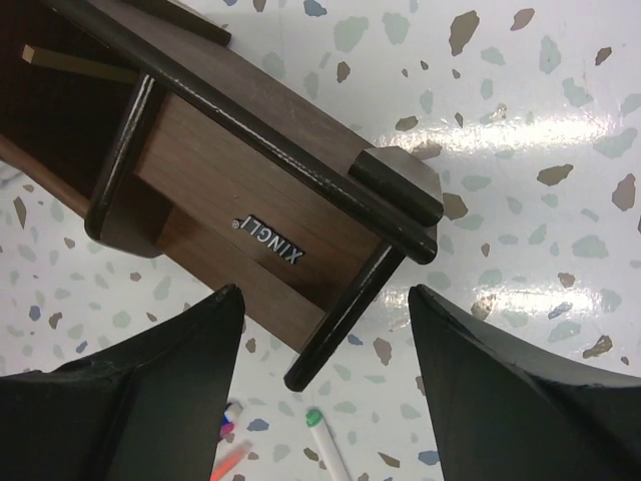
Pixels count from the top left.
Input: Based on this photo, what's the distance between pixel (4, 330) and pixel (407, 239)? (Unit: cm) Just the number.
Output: 41.3
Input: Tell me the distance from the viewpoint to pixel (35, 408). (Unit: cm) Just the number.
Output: 4.8
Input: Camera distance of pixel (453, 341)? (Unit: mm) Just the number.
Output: 98
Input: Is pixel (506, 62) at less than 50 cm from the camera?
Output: yes
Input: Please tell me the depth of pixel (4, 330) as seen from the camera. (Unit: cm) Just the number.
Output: 36.0
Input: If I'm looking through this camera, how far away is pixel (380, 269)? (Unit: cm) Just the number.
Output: 12.8
